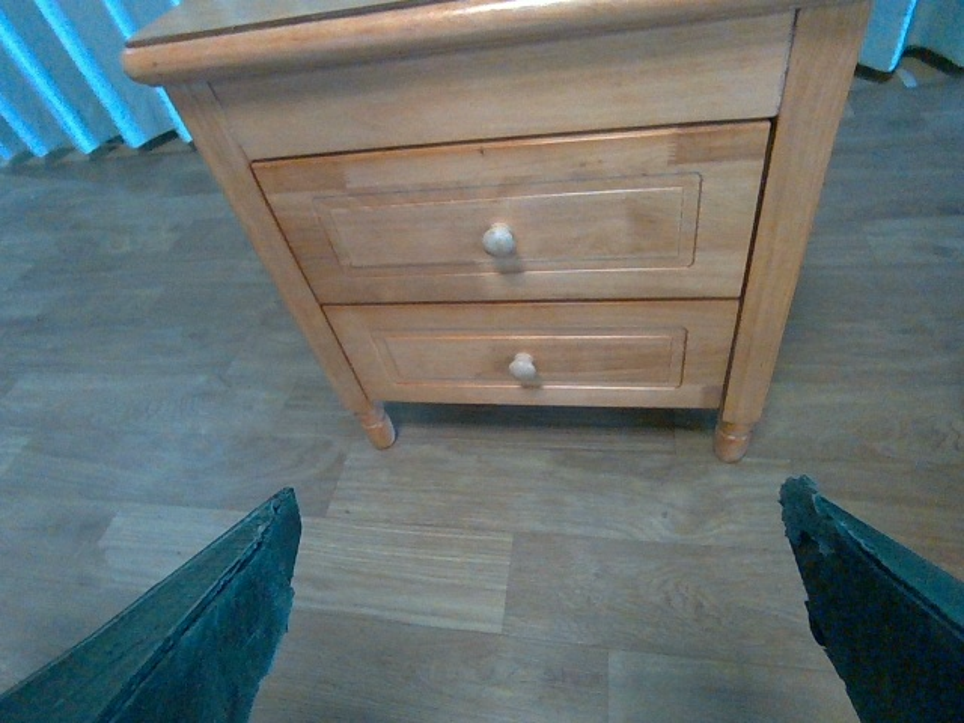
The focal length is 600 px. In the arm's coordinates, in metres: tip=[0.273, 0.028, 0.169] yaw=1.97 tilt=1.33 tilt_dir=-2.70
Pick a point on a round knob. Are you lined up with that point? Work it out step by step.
Round knob: pixel (497, 241)
Where the gripper would land if lowered vertically: below the picture
Error right in the picture ~ -0.028 m
Error up in the picture ~ 0.333 m
Picture right, in the arm's axes = (cos(yaw), sin(yaw)) = (cos(1.97), sin(1.97)) = (-0.389, 0.921)
Picture up, in the arm's axes = (-sin(yaw), cos(yaw)) = (-0.921, -0.389)
Move = error right * picture right + error up * picture up = -0.028 * (-0.389, 0.921) + 0.333 * (-0.921, -0.389) = (-0.296, -0.155) m
New position = tip + move = (0.273, 0.028) + (-0.296, -0.155) = (-0.023, -0.127) m
Distance to move = sqrt((-0.296)**2 + (-0.155)**2) = 0.334 m
Lined up (within 0.02 m)? 0.334 >= 0.02, so no
